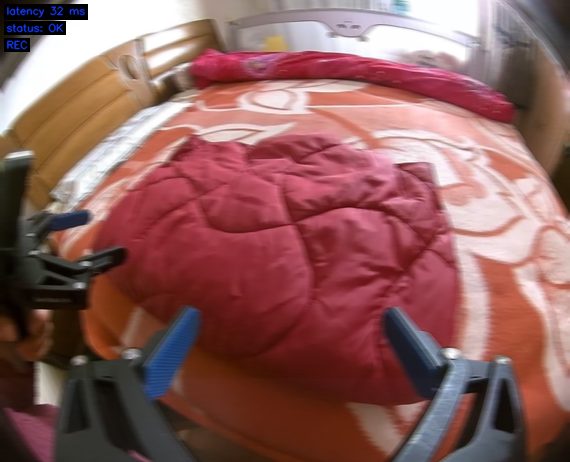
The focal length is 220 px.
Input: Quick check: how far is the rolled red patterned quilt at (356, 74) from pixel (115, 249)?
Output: About 1.079 metres apart.
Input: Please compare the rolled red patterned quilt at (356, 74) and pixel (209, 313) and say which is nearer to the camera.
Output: Pixel (209, 313), by the look of it.
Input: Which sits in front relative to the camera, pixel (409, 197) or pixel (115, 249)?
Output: That's pixel (115, 249).
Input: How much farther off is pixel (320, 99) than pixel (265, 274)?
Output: I'd say 0.460 metres.
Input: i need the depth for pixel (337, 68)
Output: Estimated at 0.755 metres.
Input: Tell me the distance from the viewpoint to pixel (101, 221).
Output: It's 0.414 metres away.
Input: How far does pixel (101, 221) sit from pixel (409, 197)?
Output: Straight line: 0.662 metres.
